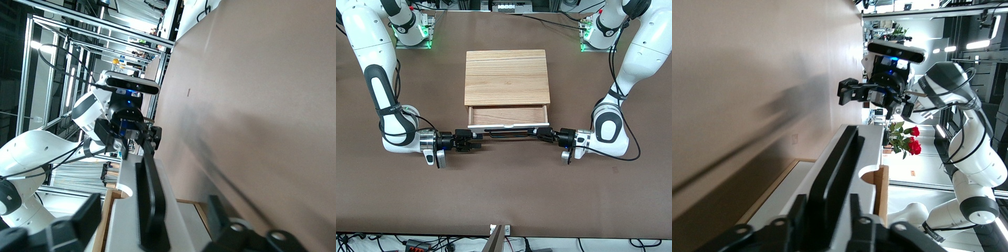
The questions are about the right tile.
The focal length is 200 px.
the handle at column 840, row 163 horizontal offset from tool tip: 0.9 centimeters to the right
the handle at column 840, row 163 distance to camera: 19.9 centimeters
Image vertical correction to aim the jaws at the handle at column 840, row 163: Up
